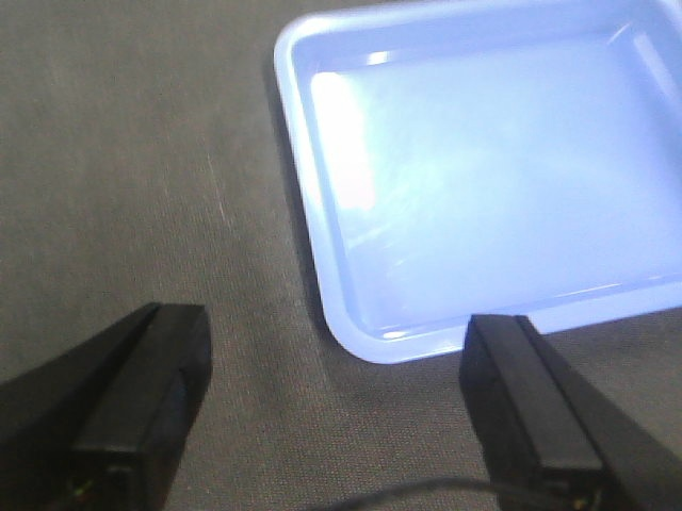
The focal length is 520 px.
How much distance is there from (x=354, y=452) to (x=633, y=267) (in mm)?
230

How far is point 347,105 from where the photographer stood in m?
0.416

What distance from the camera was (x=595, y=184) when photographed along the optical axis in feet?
1.289

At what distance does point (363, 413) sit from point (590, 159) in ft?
0.838

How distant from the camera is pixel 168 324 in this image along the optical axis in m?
0.103

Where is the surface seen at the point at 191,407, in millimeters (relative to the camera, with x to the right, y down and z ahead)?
(-26, 33, 100)

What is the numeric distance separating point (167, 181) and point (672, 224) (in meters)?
0.370

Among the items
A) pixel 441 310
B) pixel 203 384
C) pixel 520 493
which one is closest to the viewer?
pixel 520 493

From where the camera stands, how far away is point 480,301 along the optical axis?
14.20 inches

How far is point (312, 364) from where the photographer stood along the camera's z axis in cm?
34.1

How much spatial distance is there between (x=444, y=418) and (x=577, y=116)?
259 millimetres

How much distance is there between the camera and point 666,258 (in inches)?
14.65

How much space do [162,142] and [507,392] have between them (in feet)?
1.216

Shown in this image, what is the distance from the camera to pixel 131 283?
1.188 ft

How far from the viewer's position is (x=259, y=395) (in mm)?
333

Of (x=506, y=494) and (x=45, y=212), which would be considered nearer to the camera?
(x=506, y=494)

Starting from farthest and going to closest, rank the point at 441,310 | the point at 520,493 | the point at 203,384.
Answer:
the point at 441,310 → the point at 203,384 → the point at 520,493

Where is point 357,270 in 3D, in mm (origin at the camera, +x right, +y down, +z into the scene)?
(20, 27, 357)

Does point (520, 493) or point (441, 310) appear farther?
point (441, 310)

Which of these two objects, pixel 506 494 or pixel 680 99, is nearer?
pixel 506 494

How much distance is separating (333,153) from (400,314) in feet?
0.435

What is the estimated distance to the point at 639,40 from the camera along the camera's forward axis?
43.7cm

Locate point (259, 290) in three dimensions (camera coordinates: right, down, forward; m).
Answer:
(-0.048, 0.040, 0.362)
